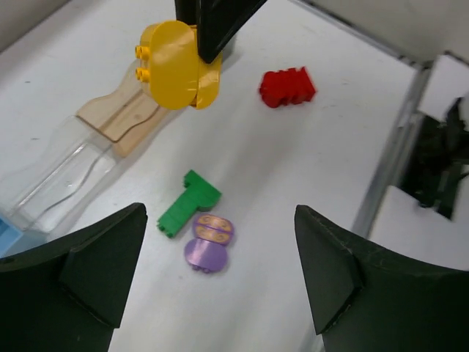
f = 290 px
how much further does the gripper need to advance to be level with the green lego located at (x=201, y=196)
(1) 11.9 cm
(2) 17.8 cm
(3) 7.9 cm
2
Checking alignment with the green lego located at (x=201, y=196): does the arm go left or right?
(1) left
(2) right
1
